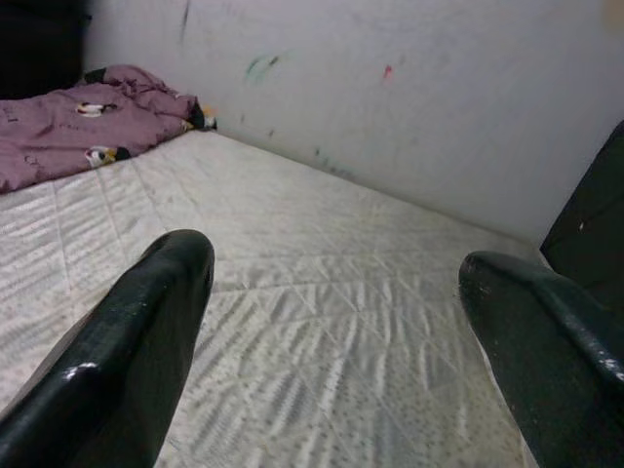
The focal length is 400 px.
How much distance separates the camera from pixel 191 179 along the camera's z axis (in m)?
1.08

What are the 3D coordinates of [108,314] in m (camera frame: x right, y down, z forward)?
(-0.033, 0.013, 0.064)

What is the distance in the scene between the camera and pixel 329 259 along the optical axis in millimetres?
917

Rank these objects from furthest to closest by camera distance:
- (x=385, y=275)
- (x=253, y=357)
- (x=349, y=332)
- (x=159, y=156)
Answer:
1. (x=159, y=156)
2. (x=385, y=275)
3. (x=349, y=332)
4. (x=253, y=357)

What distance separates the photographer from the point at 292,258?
34.35 inches

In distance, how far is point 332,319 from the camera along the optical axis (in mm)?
737

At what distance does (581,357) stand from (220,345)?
597 millimetres

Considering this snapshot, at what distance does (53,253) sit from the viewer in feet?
2.23

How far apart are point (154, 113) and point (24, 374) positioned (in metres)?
1.06

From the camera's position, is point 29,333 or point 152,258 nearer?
point 152,258

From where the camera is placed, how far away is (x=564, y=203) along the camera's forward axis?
1289 millimetres

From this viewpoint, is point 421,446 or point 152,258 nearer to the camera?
point 152,258

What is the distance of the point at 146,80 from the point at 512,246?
140.5cm

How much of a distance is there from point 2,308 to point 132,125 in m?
0.80

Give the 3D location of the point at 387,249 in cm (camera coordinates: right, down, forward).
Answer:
(19.2, 4.6, 104.5)

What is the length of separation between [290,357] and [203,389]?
14.6 centimetres

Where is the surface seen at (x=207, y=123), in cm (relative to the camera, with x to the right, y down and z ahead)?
(-39.9, -40.1, 146.4)

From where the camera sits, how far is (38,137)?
98.6 centimetres

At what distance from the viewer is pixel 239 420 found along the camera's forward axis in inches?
20.00

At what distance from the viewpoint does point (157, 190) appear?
97.6cm

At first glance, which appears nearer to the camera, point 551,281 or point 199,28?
point 551,281

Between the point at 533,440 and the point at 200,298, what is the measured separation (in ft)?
0.24

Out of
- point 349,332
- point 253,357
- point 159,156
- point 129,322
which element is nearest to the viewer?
point 129,322
